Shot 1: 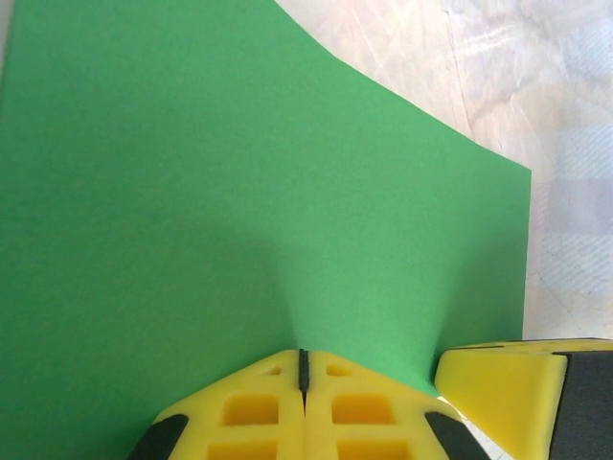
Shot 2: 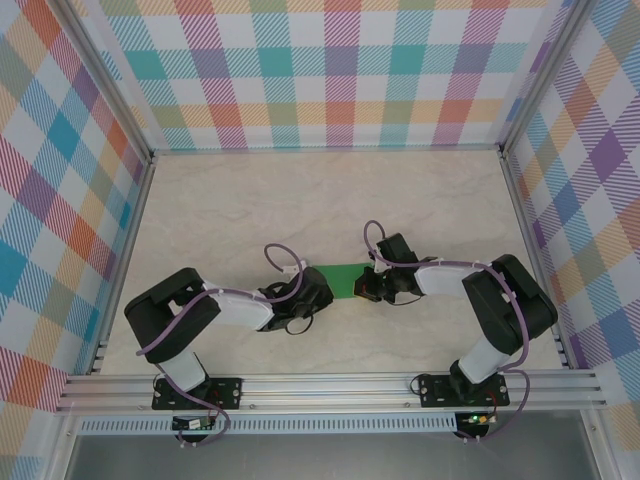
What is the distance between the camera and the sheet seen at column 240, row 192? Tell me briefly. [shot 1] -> 8.3 cm or so.
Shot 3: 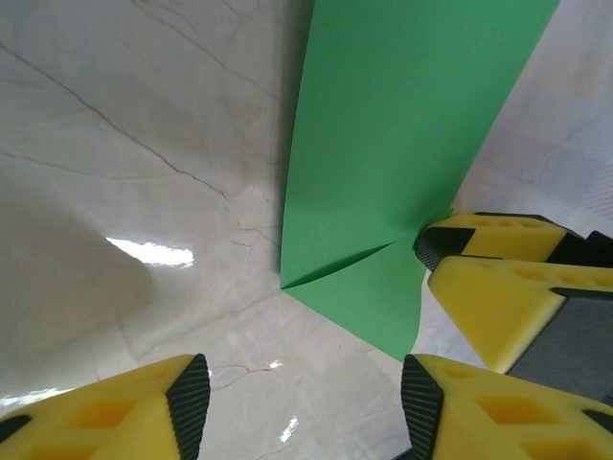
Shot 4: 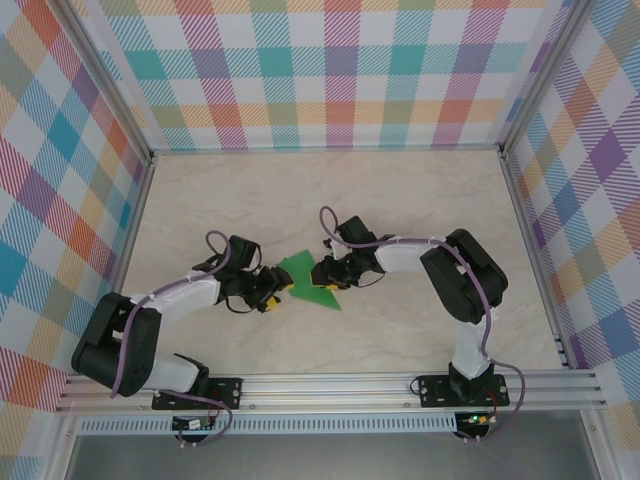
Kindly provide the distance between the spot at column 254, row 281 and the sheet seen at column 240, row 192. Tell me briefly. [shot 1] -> Close to 2.0 cm.
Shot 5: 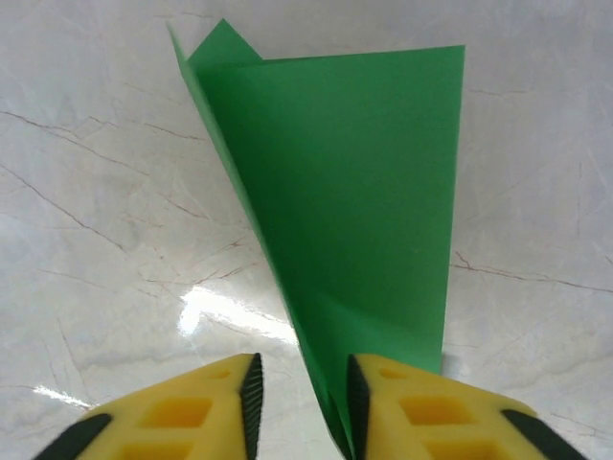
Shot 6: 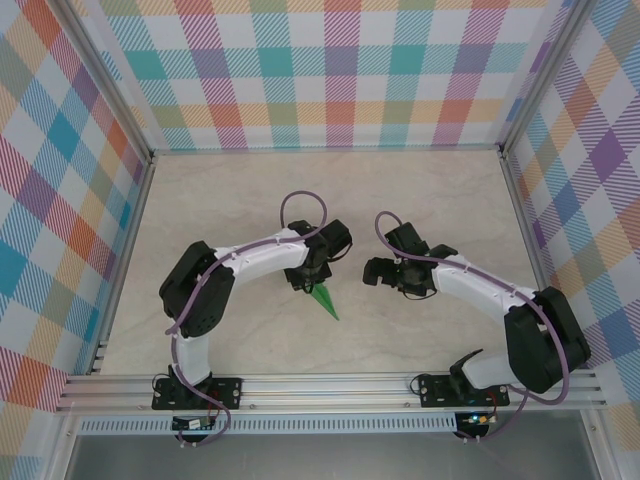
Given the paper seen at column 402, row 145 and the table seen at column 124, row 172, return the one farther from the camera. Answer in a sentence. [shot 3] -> The paper is the more distant one.
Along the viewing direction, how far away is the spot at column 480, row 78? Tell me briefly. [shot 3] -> Approximately 13.7 cm.
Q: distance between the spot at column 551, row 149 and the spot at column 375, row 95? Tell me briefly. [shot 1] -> Around 14.1 cm, point to point.
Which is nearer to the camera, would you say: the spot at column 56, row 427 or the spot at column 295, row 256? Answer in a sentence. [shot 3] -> The spot at column 56, row 427 is nearer.
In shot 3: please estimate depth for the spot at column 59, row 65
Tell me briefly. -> Roughly 6.2 cm from the viewpoint.
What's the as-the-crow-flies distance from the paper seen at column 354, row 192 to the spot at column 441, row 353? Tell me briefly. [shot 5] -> About 6.4 cm, straight-line.
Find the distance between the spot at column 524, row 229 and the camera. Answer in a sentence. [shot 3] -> It's about 16.6 cm away.
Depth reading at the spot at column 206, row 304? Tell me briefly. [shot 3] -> Approximately 10.9 cm.
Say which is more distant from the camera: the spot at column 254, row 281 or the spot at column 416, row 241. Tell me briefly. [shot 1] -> Farther: the spot at column 416, row 241
